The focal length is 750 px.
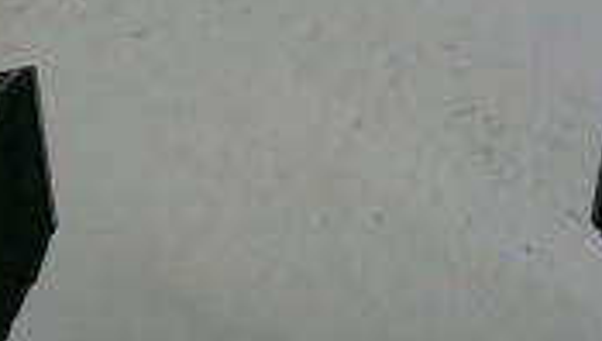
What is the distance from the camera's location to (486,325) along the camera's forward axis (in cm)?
17.6

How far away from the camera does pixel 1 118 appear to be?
0.10m

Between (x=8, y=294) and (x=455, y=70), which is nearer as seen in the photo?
(x=8, y=294)

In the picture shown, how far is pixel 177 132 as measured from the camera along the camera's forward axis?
0.705 feet

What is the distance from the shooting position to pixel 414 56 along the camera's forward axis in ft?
0.76

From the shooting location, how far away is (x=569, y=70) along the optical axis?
8.95 inches

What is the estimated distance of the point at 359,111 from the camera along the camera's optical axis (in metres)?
0.22

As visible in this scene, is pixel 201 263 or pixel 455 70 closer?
pixel 201 263

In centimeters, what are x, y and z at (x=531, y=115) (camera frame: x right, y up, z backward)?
(6.5, 1.6, -21.6)

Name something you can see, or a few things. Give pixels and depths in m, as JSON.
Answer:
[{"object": "bare mat", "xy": [328, 256], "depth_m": 0.188}]

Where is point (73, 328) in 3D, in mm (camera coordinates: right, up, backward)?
(-54, -38, -177)

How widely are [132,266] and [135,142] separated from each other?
41 millimetres

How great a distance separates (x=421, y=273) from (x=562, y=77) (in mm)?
82

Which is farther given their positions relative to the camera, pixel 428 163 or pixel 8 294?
pixel 428 163

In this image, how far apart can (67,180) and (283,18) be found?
0.09 metres

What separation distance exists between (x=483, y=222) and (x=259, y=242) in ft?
0.19

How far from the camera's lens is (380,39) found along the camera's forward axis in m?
0.24

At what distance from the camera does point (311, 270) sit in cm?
18.6
